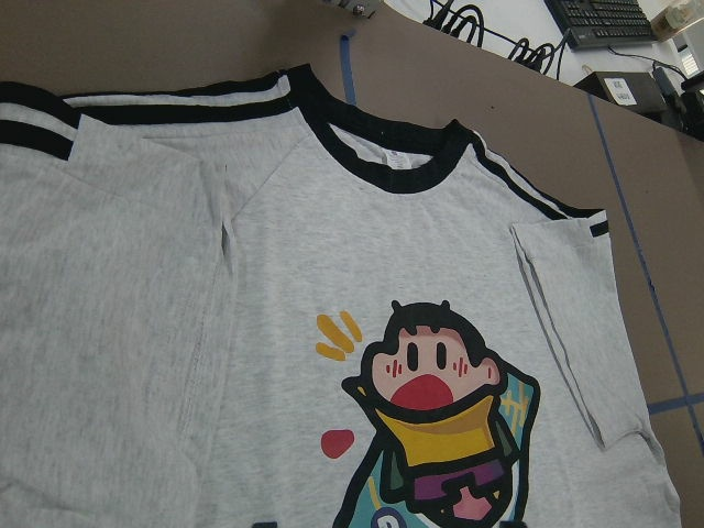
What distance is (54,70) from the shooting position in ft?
0.954

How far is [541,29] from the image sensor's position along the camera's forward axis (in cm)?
88.8

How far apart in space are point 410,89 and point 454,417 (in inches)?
11.40

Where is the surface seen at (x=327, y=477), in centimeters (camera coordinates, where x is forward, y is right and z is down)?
(29.8, -1.5, 12.3)

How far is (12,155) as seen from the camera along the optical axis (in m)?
0.263

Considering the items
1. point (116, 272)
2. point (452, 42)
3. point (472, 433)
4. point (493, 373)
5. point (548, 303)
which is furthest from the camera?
point (452, 42)

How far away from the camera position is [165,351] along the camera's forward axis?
0.271 metres

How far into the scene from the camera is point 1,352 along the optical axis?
0.764 feet

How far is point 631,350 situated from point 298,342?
0.383 m

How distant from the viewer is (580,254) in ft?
1.673

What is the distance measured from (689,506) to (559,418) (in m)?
0.194

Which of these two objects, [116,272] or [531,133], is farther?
[531,133]

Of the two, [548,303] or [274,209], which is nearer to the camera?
[274,209]

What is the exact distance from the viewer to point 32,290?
0.813ft

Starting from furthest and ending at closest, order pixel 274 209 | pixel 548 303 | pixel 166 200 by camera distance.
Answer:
pixel 548 303 → pixel 274 209 → pixel 166 200

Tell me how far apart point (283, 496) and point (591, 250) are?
1.268 feet

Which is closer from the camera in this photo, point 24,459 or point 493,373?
point 24,459

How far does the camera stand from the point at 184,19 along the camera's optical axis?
353 millimetres

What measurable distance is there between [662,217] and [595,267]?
24.2 centimetres

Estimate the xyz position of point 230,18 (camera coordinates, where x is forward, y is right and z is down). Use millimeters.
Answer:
(377, -90, -184)

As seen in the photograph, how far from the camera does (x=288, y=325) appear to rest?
317mm

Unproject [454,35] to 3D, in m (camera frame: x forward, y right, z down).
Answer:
(0.647, 0.129, -0.293)

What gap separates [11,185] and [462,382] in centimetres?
31.0
